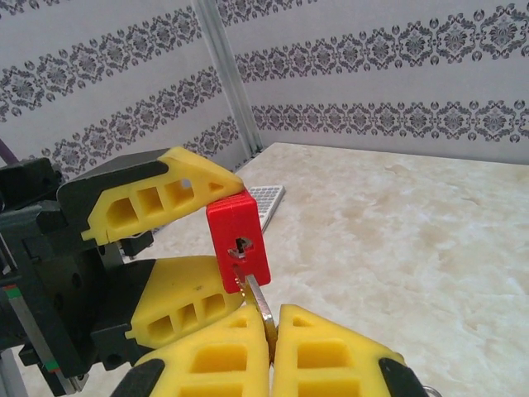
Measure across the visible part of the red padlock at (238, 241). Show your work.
Real size ≈ 2.0 cm
Edge pixels: (214, 247), (262, 236)
Size in pixels = sqrt((262 - 214)^2 + (247 - 236)^2) = 49 px
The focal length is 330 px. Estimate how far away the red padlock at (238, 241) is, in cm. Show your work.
Distance from the camera = focal length * real size / size in pixels = 330 * 2.0 / 49 = 13.5 cm
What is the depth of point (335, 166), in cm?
69.1
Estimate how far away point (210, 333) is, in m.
0.074
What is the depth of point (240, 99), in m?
0.853
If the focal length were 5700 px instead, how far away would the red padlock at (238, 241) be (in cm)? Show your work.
Distance from the camera = focal length * real size / size in pixels = 5700 * 2.0 / 49 = 232.7 cm
